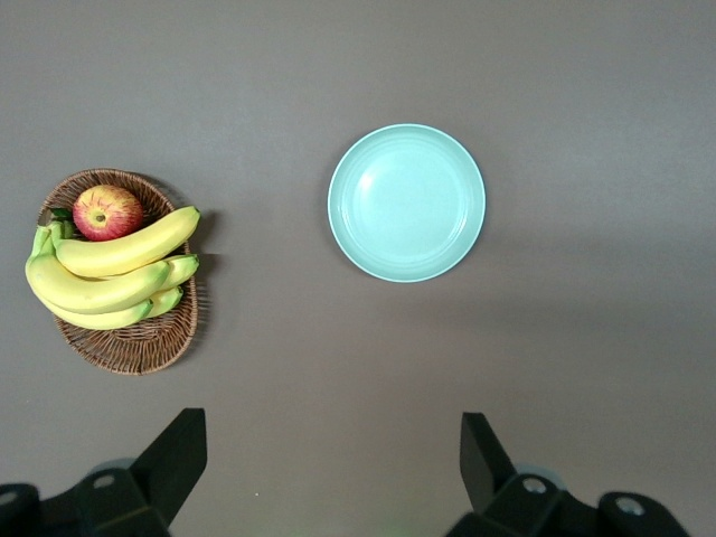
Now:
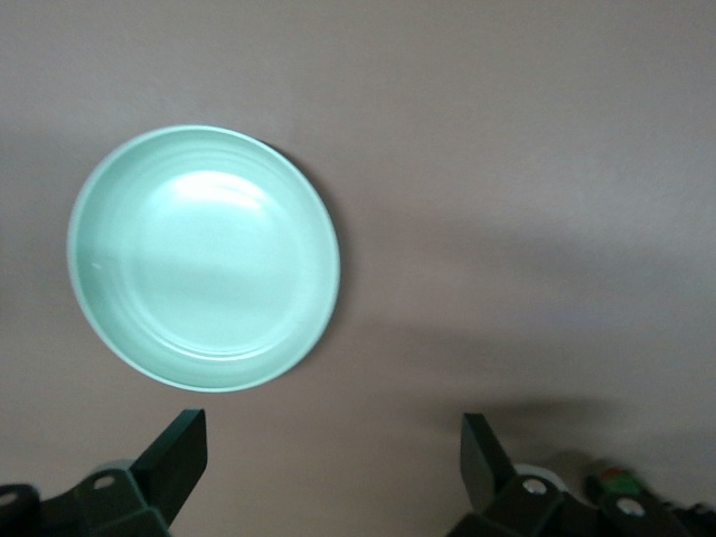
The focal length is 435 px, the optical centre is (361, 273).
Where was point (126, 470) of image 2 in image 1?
on the gripper
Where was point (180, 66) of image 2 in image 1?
[377, 93]
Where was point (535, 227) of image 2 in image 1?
[594, 159]
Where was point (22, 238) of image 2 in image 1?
[287, 207]
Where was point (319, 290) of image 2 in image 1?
[471, 212]
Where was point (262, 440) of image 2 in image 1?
[437, 316]
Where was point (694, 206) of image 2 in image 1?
[691, 132]
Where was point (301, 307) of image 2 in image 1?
[459, 224]
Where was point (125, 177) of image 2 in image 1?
[353, 160]
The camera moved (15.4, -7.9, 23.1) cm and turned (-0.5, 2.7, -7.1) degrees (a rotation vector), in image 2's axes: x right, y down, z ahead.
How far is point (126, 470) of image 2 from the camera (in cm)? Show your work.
Match in image 1: it moves with the camera, so can't triangulate
Estimated depth ≈ 11.2 cm
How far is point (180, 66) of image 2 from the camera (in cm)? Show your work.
Match in image 1: (377, 93)
Lens distortion: small
With the camera's turn undone = (377, 93) rotated by (0.5, -2.7, 7.1) degrees = (379, 91)
Shift in x = 379 − 180 = 199 px
Pixels from centre = 379 − 361 = 18 px
Depth = (focal length × move right − pixels from centre × move ahead) / shift = (435 × 15.4 − 18 × 23.1) / 199 = (6699 − 415.8) / 199 = 6283.2 / 199 = 31.6 cm
